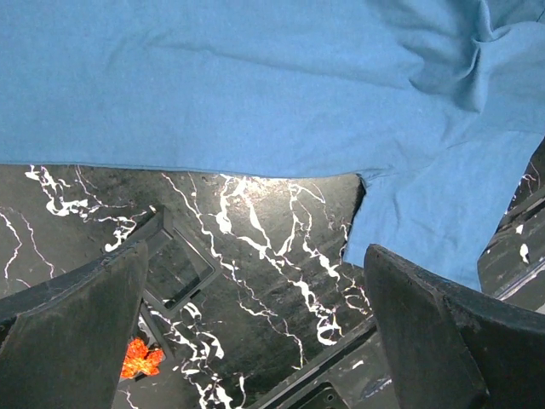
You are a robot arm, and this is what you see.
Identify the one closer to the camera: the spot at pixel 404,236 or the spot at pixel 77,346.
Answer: the spot at pixel 77,346
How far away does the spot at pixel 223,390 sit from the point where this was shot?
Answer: 14.7 inches
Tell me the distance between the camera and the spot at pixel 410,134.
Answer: 13.8 inches
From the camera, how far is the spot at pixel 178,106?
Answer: 11.8 inches
